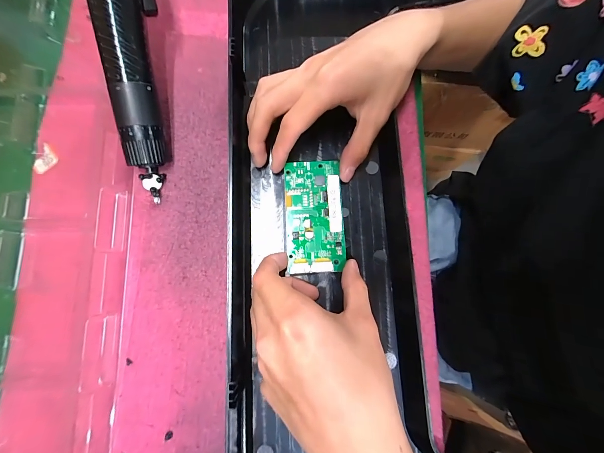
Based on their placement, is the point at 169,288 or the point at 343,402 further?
the point at 169,288

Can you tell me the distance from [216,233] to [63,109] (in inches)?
7.12

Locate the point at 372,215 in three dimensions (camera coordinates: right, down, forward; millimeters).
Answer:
(62, -10, 248)

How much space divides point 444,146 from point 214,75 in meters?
0.706

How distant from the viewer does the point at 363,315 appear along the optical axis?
0.629 feet

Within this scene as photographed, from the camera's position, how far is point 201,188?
0.259 m

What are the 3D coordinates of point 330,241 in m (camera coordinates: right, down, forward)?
(0.025, 0.012, 0.238)

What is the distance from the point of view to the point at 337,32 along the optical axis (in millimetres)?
274

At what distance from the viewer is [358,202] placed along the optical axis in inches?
9.82

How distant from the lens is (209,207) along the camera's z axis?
25.6 cm

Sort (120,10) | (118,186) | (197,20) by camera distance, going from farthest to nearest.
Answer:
(197,20), (118,186), (120,10)

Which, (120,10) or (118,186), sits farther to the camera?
(118,186)

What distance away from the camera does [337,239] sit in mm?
238

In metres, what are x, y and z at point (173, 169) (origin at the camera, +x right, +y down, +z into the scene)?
(-0.114, -0.051, 0.262)

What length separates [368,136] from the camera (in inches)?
9.10

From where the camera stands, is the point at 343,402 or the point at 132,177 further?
the point at 132,177

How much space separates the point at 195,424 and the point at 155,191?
18.7 cm

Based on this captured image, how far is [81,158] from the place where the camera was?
265 millimetres

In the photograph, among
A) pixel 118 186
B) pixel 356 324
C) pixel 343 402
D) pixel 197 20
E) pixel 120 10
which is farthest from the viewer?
pixel 197 20

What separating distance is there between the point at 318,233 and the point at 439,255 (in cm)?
24.6

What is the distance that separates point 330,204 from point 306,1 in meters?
0.210

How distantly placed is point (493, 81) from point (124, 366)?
430mm

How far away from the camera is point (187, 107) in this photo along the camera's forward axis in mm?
270
